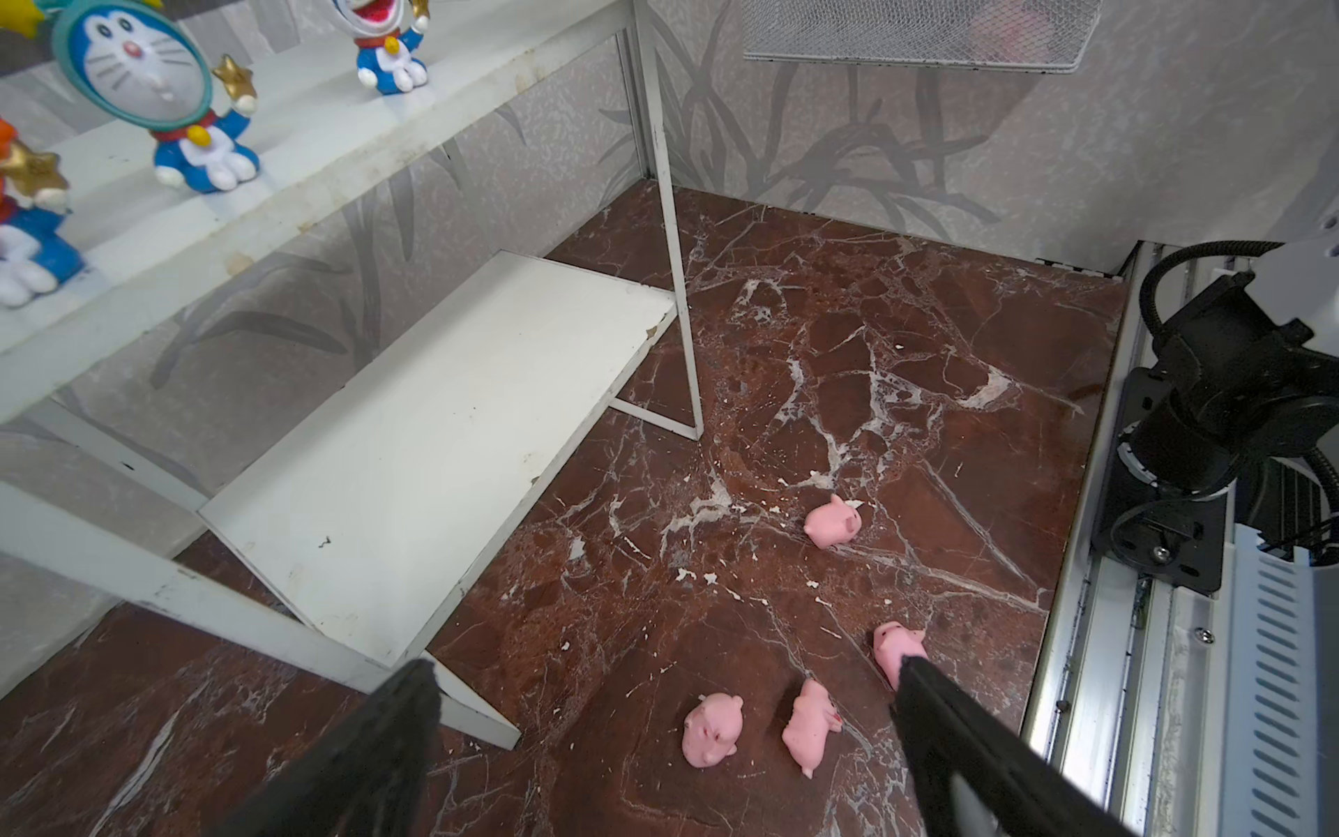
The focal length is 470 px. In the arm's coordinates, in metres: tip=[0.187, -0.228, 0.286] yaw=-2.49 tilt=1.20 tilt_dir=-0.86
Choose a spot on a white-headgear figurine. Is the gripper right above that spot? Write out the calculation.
White-headgear figurine: at (392, 71)
Going straight down, the gripper lands at: (729, 809)
Error right in the picture ≈ -0.091 m
Error up in the picture ≈ 0.183 m
Picture right, in the arm's axes = (cos(yaw), sin(yaw)) = (cos(-2.49), sin(-2.49)) = (-0.795, -0.606)
Picture up, in the arm's axes = (-sin(yaw), cos(yaw)) = (0.606, -0.795)
Move = error right * picture right + error up * picture up = -0.091 * (-0.795, -0.606) + 0.183 * (0.606, -0.795) = (0.183, -0.090) m
New position = tip + move = (0.187, -0.228) + (0.183, -0.090) = (0.370, -0.318) m
Length of the move = sqrt(0.183^2 + (-0.090)^2) = 0.204 m
Lined up (within 0.02 m)? 0.204 >= 0.02, so no
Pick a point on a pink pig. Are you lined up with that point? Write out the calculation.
Pink pig: at (816, 719)
Going straight down, the gripper lands at: (729, 809)
Error right in the picture ≈ 0.061 m
Error up in the picture ≈ 0.039 m
Picture right, in the arm's axes = (cos(yaw), sin(yaw)) = (cos(-2.49), sin(-2.49)) = (-0.795, -0.606)
Picture up, in the arm's axes = (-sin(yaw), cos(yaw)) = (0.606, -0.795)
Move = error right * picture right + error up * picture up = 0.061 * (-0.795, -0.606) + 0.039 * (0.606, -0.795) = (-0.025, -0.068) m
New position = tip + move = (0.187, -0.228) + (-0.025, -0.068) = (0.162, -0.296) m
Length of the move = sqrt((-0.025)^2 + (-0.068)^2) = 0.072 m
Lined up (within 0.02 m)? 0.072 >= 0.02, so no
